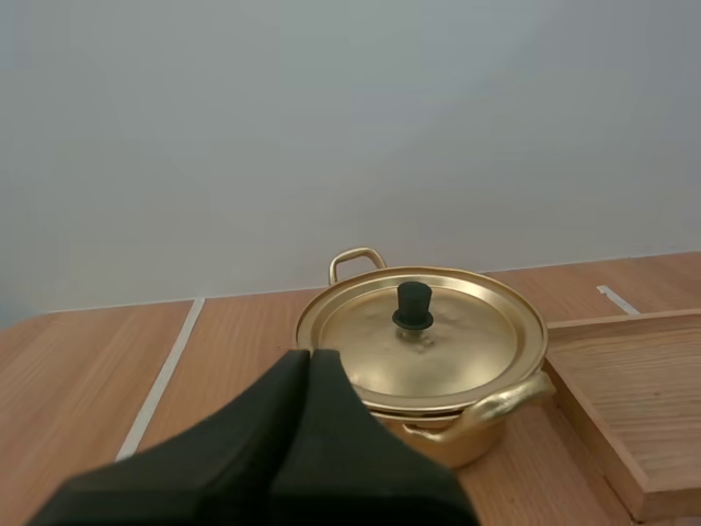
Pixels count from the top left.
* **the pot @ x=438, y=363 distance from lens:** 0.254 m
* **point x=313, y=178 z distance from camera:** 0.445 m
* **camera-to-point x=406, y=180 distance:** 0.454 m
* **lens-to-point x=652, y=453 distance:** 0.261 m
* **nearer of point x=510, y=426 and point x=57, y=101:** Point x=510, y=426
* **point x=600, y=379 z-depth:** 0.321 m
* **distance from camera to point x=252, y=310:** 0.466 m
